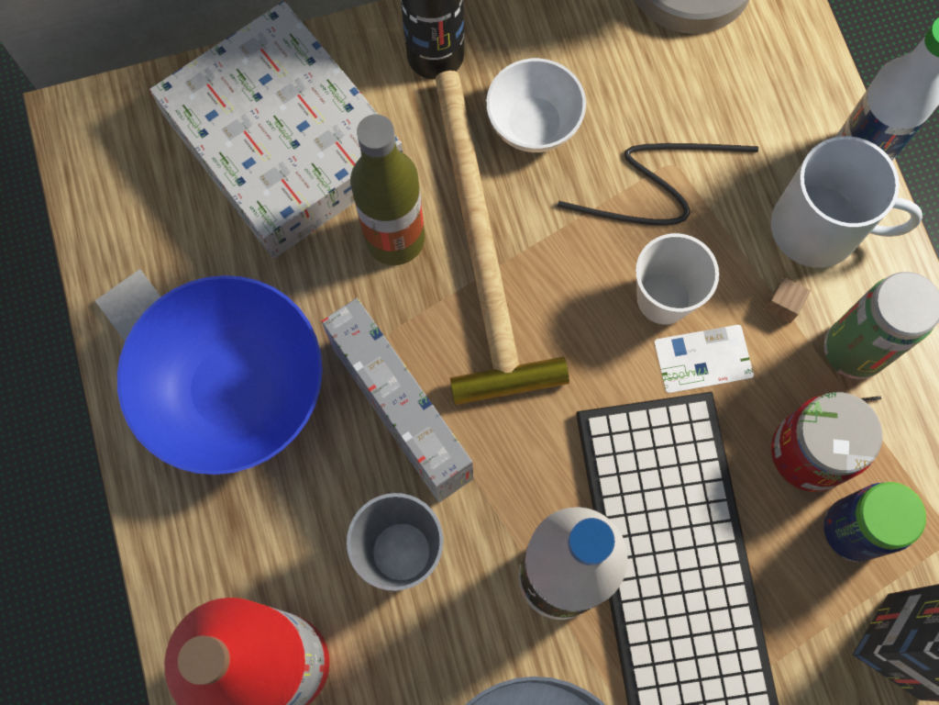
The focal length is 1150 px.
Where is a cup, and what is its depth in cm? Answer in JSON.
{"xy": [394, 542], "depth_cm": 105.5}
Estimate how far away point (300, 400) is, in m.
1.070
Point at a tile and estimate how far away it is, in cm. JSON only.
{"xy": [127, 302], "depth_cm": 111.6}
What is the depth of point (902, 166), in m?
1.941
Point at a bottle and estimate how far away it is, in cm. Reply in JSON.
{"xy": [387, 195], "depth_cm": 98.3}
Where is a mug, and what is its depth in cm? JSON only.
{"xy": [843, 195], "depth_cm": 114.4}
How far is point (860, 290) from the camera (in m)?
1.122
